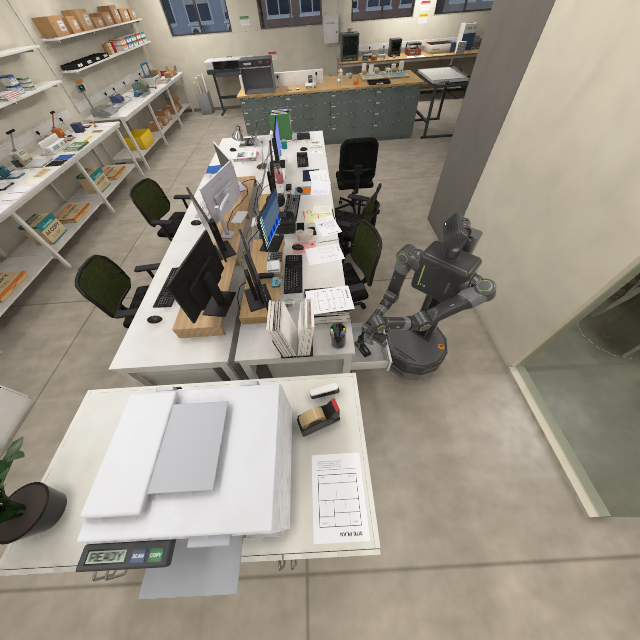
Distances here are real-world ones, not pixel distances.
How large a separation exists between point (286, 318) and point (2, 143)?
482.9 cm

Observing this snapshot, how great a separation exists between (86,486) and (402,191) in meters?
4.736

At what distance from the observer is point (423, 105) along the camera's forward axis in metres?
6.734

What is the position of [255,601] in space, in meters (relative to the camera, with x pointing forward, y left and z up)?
(1.474, 0.369, -1.610)

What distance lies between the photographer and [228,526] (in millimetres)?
730

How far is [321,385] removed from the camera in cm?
133.2

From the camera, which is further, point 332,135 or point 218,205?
point 332,135

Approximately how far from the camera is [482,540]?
62.24 inches

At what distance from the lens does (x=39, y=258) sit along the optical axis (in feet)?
10.483

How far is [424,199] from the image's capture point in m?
3.968

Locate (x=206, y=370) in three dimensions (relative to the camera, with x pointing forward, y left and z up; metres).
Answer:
(1.803, 0.794, -0.353)

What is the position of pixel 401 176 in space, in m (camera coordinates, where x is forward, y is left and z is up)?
(4.454, -1.408, 2.480)

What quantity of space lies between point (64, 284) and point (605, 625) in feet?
17.843

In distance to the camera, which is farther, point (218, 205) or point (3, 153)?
point (3, 153)

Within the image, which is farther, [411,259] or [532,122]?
[532,122]

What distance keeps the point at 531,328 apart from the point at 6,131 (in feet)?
20.912

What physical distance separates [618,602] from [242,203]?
3.774 m

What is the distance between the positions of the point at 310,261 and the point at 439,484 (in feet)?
6.150

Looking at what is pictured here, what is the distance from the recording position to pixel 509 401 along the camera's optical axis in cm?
207.4

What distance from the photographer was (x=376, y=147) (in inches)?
116.42

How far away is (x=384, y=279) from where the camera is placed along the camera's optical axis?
297.4 centimetres

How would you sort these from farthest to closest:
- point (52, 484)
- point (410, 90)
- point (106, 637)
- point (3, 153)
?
point (410, 90) > point (3, 153) > point (106, 637) > point (52, 484)

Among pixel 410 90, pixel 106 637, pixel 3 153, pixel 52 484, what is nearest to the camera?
pixel 52 484
